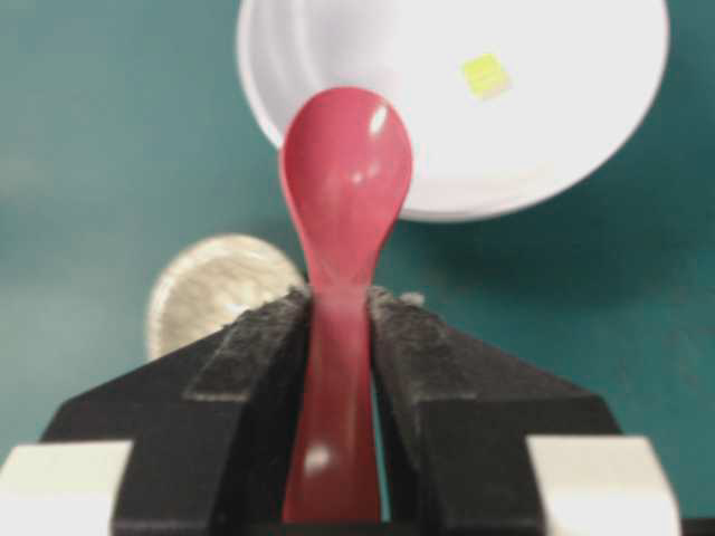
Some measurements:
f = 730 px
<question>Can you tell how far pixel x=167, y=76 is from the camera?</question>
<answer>13.4 in.</answer>
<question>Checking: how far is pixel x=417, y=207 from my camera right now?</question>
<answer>9.7 in.</answer>
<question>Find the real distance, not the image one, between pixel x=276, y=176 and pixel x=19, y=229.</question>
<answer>4.6 in.</answer>
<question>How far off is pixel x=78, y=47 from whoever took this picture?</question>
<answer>13.7 in.</answer>
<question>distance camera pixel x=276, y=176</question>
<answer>12.6 in.</answer>
